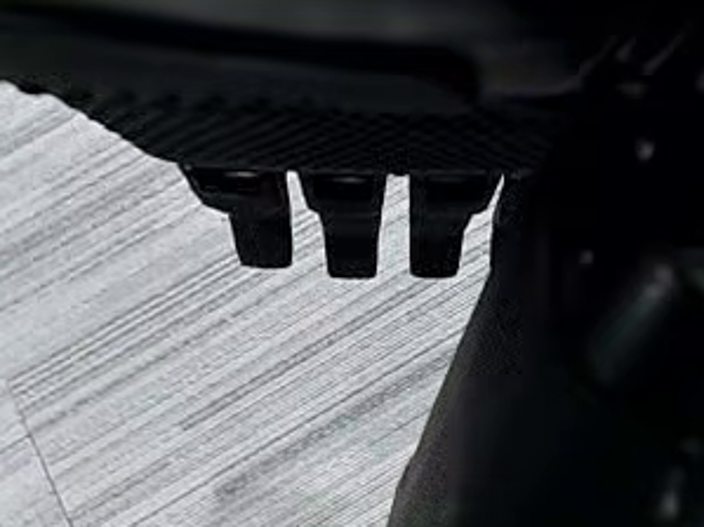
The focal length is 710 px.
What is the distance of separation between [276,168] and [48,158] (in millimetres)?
729

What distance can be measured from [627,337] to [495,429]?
0.62 inches

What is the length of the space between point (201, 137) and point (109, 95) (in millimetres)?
12

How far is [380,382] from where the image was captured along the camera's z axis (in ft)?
1.99

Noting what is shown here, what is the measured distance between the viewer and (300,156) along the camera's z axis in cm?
8.3

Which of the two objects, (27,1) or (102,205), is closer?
(27,1)

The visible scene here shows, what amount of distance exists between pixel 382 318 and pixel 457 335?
0.224 ft

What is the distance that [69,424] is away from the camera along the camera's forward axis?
2.116 feet

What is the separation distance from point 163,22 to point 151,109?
0.02 meters

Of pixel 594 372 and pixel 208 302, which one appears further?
pixel 208 302

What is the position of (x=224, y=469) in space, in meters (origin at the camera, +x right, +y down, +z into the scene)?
(-0.109, 0.176, 0.604)

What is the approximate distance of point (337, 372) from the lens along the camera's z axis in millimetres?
618

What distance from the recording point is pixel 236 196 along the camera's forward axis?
122mm

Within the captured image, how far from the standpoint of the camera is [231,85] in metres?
0.07

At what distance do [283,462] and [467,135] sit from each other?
0.56 m

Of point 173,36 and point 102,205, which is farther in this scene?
point 102,205

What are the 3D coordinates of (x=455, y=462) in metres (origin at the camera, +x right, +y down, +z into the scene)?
(0.010, 0.019, 0.066)

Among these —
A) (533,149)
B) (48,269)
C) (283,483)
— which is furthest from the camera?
(48,269)

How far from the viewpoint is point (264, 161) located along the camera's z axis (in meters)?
0.09

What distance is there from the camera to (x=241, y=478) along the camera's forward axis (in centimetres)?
59.8

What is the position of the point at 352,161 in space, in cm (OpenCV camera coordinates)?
(0.0, -1.1, 8.3)

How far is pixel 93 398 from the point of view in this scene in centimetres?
65.0

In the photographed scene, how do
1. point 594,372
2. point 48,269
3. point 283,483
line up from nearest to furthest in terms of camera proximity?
1. point 594,372
2. point 283,483
3. point 48,269
